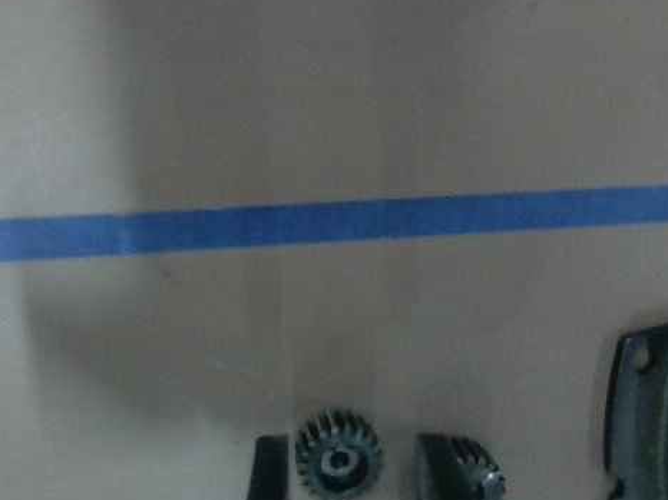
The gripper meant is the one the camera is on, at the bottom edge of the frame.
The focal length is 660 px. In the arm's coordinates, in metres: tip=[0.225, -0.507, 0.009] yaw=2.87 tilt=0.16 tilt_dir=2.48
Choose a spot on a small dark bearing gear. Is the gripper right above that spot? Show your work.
Small dark bearing gear: at (340, 453)
Spot straight below the gripper: (341, 451)
Offset right in the picture ≈ 0.000 m
Offset up in the picture ≈ -0.001 m
Picture right, in the arm's axes = (cos(yaw), sin(yaw)) = (cos(2.87), sin(2.87)) = (-0.963, 0.268)
Picture up, in the arm's axes = (-sin(yaw), cos(yaw)) = (-0.268, -0.963)
Move = offset right × picture right + offset up × picture up = 0.000 × (-0.963, 0.268) + (-0.001) × (-0.268, -0.963) = (0.000, 0.001) m
Target = tip + move = (0.225, -0.507) + (0.000, 0.001) = (0.225, -0.506) m
Length of the move = √(0.000² + 0.001²) = 0.001 m
Lined up (within 0.02 m)? 0.001 < 0.02, so yes
